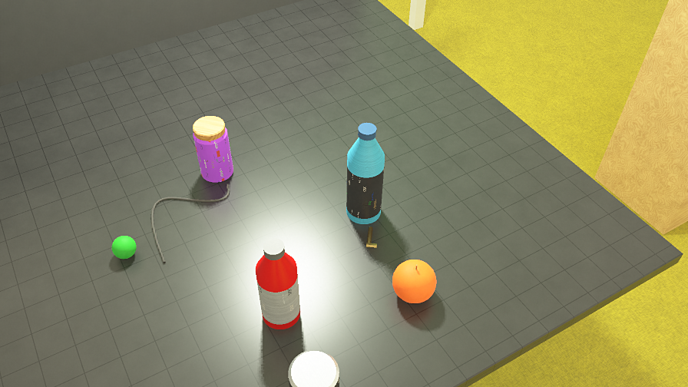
Looking at the bottle at pixel (278, 286) and the jar at pixel (213, 148), the one further back is the jar.
Looking through the camera, the point at (360, 212) is about 112 centimetres away.
Measured from the camera, the farther of the point at (372, 135) and the point at (45, 115) is the point at (45, 115).
As far as I can tell, the ball at pixel (124, 247) is 106 centimetres from the camera.
The point at (389, 165) is at a depth of 125 centimetres.
